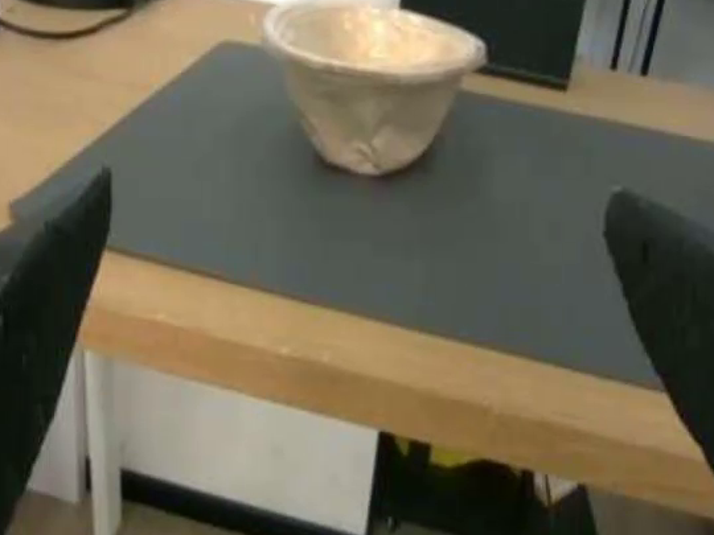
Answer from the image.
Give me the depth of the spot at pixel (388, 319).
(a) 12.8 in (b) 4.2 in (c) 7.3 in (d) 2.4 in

a

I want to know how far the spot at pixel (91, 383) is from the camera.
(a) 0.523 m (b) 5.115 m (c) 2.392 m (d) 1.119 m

d

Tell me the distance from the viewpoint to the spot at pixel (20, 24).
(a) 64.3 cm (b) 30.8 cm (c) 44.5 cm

a

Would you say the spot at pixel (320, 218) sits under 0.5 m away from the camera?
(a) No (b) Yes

b

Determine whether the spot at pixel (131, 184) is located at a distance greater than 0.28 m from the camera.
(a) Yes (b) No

a

